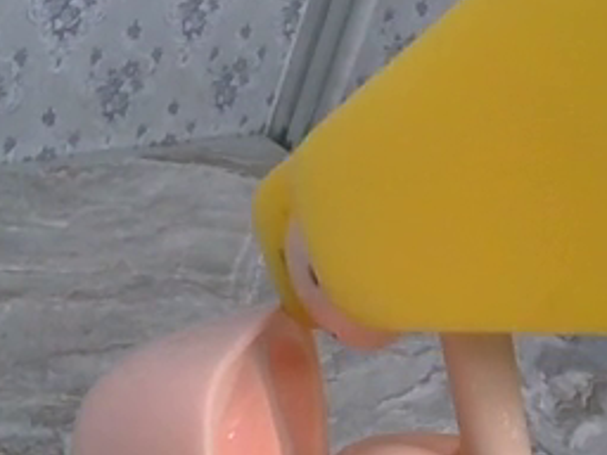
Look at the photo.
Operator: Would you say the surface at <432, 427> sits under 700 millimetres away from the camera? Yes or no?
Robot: yes
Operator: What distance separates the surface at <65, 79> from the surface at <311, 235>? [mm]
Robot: 605 millimetres
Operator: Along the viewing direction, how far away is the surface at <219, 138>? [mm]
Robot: 769 millimetres
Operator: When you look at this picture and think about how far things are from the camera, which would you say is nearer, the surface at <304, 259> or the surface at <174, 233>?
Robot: the surface at <304, 259>
